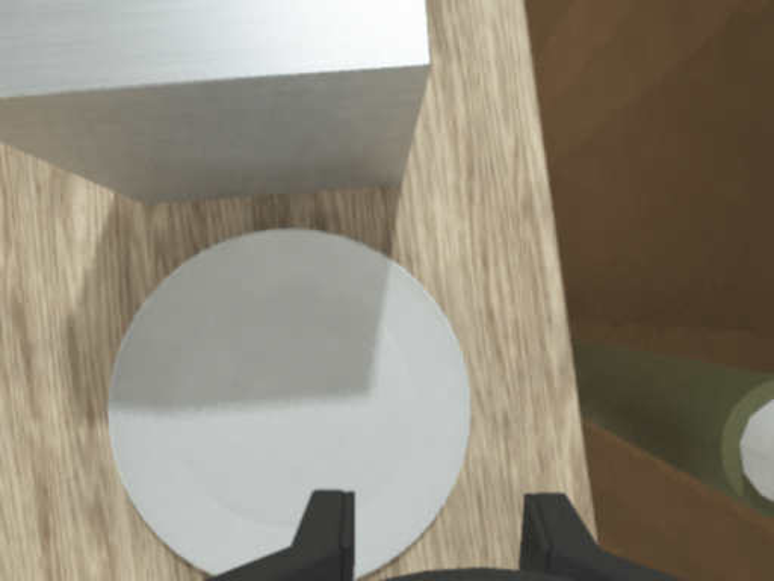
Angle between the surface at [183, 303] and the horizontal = 22 deg
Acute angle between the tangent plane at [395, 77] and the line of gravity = 0 deg
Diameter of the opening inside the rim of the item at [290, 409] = 221 mm
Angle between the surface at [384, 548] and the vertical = 61 deg
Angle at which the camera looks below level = 88 deg
